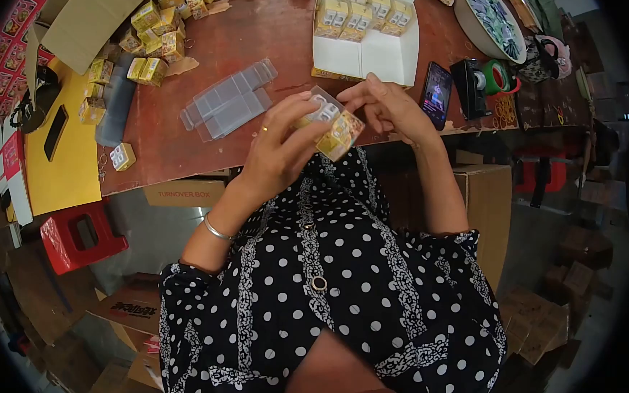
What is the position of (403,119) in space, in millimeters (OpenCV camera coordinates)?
(115, -97, 258)

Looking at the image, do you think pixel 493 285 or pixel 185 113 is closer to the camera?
pixel 185 113

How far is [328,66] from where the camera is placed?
39.3 cm

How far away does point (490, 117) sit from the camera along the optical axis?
455mm

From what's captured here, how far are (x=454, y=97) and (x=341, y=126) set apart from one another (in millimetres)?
394

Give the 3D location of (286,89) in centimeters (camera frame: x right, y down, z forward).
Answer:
(-5.1, -20.1, 38.6)

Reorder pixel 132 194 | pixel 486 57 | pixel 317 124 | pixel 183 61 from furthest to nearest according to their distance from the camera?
1. pixel 132 194
2. pixel 486 57
3. pixel 183 61
4. pixel 317 124

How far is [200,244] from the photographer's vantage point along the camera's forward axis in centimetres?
31.5

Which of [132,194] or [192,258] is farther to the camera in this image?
[132,194]

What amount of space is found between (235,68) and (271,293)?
1.287 feet

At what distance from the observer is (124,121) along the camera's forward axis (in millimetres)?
328

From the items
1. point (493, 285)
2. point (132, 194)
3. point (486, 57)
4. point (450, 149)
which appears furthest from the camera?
point (450, 149)

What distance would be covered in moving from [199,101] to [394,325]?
46.1 centimetres

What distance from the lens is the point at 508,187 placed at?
0.464m

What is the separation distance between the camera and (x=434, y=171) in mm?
303

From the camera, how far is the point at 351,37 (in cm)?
36.3

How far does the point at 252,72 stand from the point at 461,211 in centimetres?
45.4

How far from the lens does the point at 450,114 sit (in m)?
0.444

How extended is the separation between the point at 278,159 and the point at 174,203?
78.6cm

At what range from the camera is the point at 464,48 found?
1.370 ft

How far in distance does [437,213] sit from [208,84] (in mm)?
478

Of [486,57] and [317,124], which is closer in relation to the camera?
[317,124]

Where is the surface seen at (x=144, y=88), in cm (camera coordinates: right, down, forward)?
(-36.7, -22.9, 33.6)
